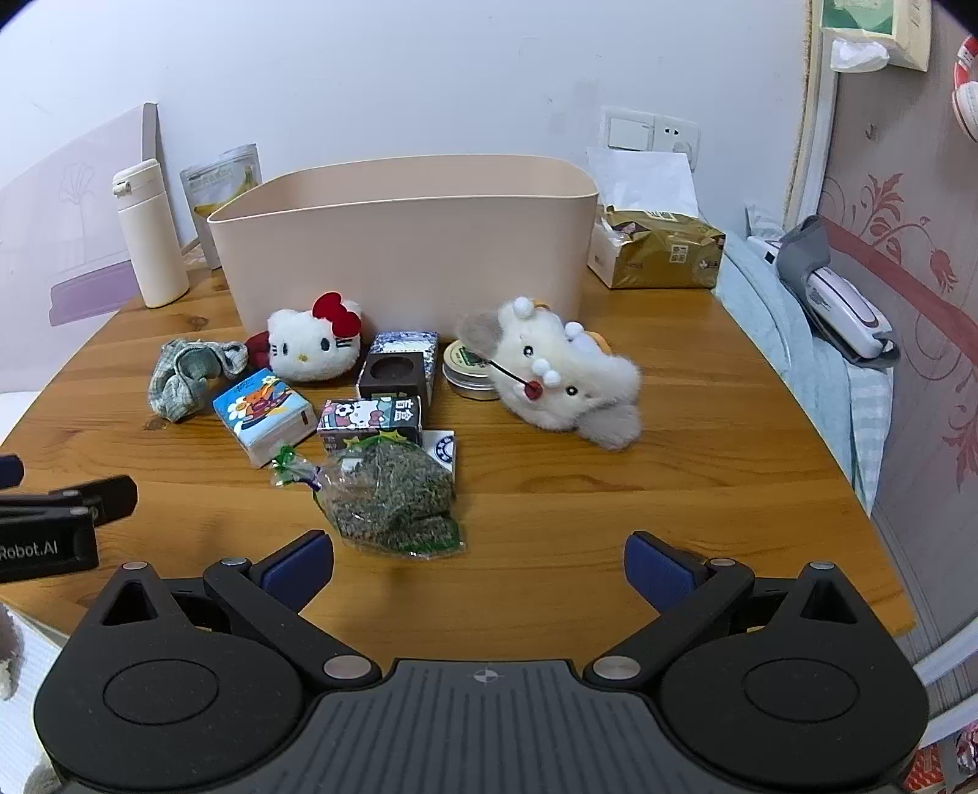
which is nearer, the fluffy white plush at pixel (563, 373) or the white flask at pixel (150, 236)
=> That's the fluffy white plush.
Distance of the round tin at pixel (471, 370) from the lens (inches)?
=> That's 11.1in.
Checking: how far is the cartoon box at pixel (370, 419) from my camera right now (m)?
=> That's 0.219m.
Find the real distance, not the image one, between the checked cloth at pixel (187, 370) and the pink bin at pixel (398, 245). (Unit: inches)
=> Somewhere around 6.7in.
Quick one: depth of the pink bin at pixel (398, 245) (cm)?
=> Looks like 26.9cm.
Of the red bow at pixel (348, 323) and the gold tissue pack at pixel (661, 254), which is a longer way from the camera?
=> Probably the gold tissue pack.
